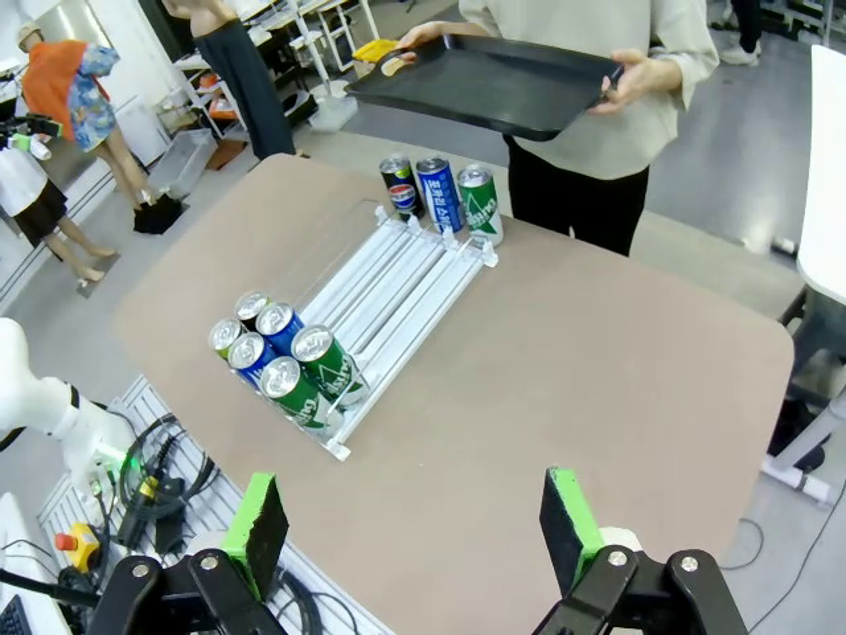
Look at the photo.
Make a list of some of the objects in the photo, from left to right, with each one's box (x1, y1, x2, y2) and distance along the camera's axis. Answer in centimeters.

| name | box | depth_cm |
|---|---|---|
| mannequin | [0, 148, 115, 282] | 190.8 |
| mannequin | [0, 318, 134, 492] | 79.3 |
| mannequin | [19, 22, 182, 234] | 183.7 |
| white table | [37, 377, 389, 635] | 77.4 |
| clear plastic bin | [149, 130, 217, 198] | 297.2 |
| mannequin | [163, 0, 303, 160] | 193.3 |
| green soda can | [209, 319, 246, 361] | 62.1 |
| blue soda can | [227, 332, 278, 390] | 56.1 |
| blue soda can | [256, 303, 303, 357] | 58.0 |
| green soda can | [259, 357, 344, 430] | 52.4 |
| green soda can | [292, 325, 370, 406] | 55.6 |
| black soda can | [379, 155, 426, 220] | 75.0 |
| blue soda can | [416, 157, 464, 233] | 69.5 |
| green soda can | [457, 164, 504, 246] | 65.2 |

